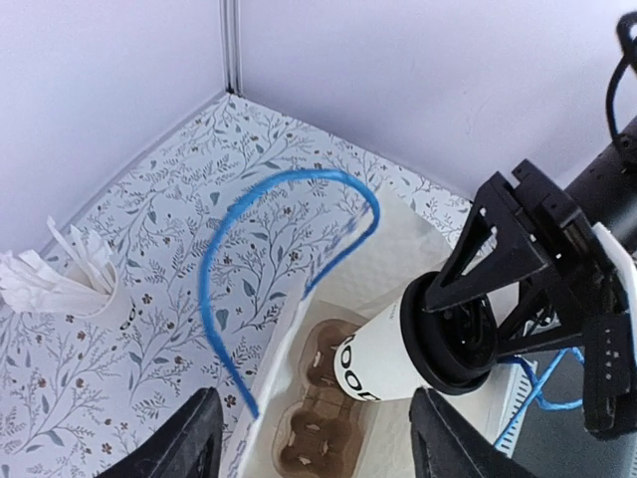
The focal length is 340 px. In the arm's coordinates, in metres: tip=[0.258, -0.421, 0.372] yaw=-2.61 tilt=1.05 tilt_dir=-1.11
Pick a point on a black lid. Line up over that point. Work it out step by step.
Black lid: pixel (450, 344)
Going straight down, the gripper lands at: (286, 429)
Error right in the image ≈ 0.088 m
Error up in the image ≈ 0.040 m
Image right, in the arm's axes = (cos(yaw), sin(yaw)) = (cos(-2.61), sin(-2.61)) = (-0.862, -0.507)
Image up, in the arm's axes = (-sin(yaw), cos(yaw)) = (0.507, -0.862)
Move = error right × image right + error up × image up = 0.088 × (-0.862, -0.507) + 0.040 × (0.507, -0.862) = (-0.056, -0.079) m
Target = tip + move = (0.258, -0.421) + (-0.056, -0.079) = (0.202, -0.500) m
Length of the move = √((-0.056)² + (-0.079)²) = 0.097 m
Lined up before the move (within 0.02 m)? 0.097 ≥ 0.02, so no
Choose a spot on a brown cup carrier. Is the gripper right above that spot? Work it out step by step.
Brown cup carrier: pixel (319, 433)
Going straight down, the gripper lands at: (286, 429)
Error right in the image ≈ 0.042 m
Error up in the image ≈ -0.005 m
Image right, in the arm's axes = (cos(yaw), sin(yaw)) = (cos(-2.61), sin(-2.61)) = (-0.862, -0.507)
Image up, in the arm's axes = (-sin(yaw), cos(yaw)) = (0.507, -0.862)
Move = error right × image right + error up × image up = 0.042 × (-0.862, -0.507) + (-0.005) × (0.507, -0.862) = (-0.039, -0.017) m
Target = tip + move = (0.258, -0.421) + (-0.039, -0.017) = (0.219, -0.438) m
Length of the move = √((-0.039)² + (-0.017)²) = 0.043 m
Lined up (within 0.02 m)? 0.043 ≥ 0.02, so no
